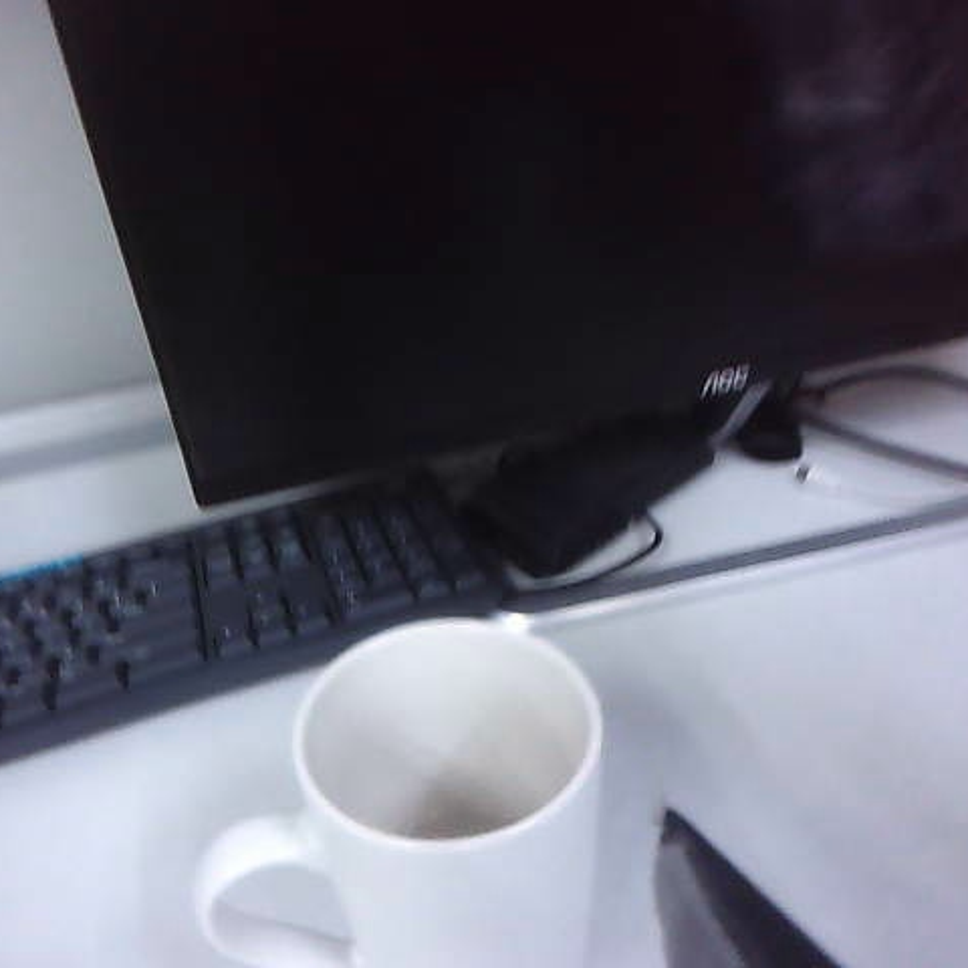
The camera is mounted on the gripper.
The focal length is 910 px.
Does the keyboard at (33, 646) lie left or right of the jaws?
Left.

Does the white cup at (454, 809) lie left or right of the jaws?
Right.

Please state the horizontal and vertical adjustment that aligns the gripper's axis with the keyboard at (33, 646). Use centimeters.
Left: 17.4cm, down: 21.6cm.

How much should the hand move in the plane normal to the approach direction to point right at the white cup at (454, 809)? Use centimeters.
Right: 2.9cm, down: 16.6cm.

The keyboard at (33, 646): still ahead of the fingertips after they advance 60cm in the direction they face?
No.

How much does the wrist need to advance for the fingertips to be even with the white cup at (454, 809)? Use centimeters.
15.4cm.

